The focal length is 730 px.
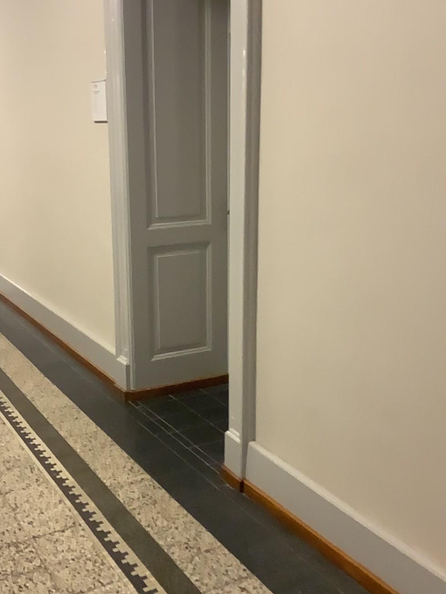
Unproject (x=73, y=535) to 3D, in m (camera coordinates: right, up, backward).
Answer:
(-0.55, -0.88, -2.68)

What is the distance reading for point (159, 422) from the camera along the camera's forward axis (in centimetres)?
378

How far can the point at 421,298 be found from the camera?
2125 millimetres

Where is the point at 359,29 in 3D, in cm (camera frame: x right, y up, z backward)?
(41, 81, -222)

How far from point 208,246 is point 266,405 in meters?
1.47

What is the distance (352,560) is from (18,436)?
1.80m

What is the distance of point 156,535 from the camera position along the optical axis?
8.84 ft

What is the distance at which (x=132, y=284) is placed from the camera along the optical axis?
3.97m

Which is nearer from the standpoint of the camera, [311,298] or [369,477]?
[369,477]

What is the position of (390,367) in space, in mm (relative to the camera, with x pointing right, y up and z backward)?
(519, -218, -2276)

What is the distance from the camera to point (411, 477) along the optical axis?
2.25 metres

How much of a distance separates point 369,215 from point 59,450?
1925 millimetres

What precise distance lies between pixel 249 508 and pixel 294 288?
3.02 ft

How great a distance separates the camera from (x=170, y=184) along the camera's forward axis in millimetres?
3968

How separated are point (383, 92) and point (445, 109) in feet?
0.83

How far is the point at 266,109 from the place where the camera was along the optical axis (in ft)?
8.83

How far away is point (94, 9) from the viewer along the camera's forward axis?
153 inches

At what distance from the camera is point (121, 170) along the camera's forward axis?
3.83m

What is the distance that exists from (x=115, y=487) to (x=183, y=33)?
7.64 ft
